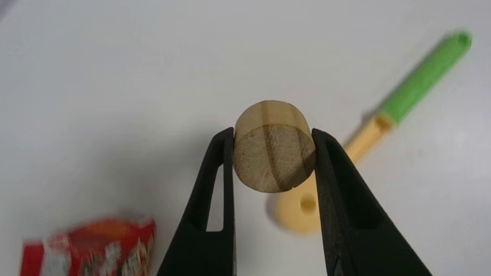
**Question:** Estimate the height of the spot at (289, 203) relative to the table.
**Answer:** Approximately 1.8 centimeters.

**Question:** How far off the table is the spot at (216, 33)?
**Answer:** Approximately 0.0 centimeters.

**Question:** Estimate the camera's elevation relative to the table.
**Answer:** Approximately 21.9 centimeters.

